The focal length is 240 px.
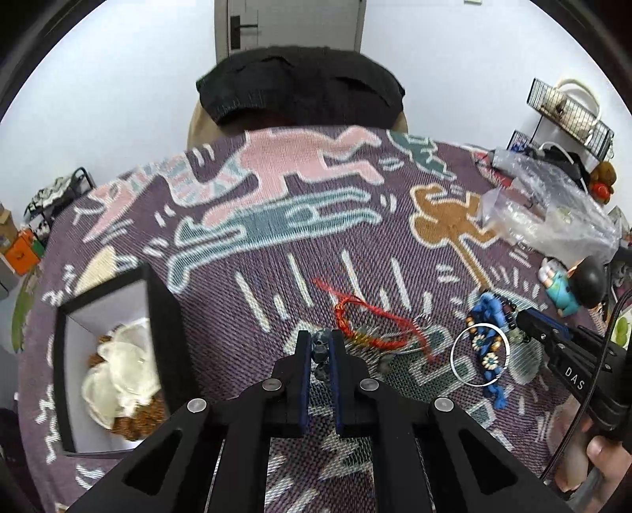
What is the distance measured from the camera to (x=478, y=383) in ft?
0.505

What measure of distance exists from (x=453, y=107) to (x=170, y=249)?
1106 millimetres

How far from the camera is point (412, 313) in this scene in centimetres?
19.1

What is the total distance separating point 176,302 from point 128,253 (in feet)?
0.367

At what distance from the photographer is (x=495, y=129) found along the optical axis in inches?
23.24

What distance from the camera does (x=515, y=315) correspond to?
6.57 inches

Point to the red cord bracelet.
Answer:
(371,328)

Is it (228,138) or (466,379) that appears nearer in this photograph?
(466,379)

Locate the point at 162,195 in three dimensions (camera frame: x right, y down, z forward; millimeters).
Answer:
(-207, -106, 264)

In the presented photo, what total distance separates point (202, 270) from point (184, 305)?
3.7 centimetres

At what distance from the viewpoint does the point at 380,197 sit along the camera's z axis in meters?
0.277

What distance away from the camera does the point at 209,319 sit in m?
0.177

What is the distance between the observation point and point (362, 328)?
18.1 centimetres

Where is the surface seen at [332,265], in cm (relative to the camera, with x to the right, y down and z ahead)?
(1.3, -0.8, 21.4)

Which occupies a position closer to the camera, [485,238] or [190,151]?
[485,238]

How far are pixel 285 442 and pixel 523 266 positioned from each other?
1.083ft

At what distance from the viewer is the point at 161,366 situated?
0.333 ft

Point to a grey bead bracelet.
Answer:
[321, 351]

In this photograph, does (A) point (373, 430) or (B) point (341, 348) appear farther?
(B) point (341, 348)
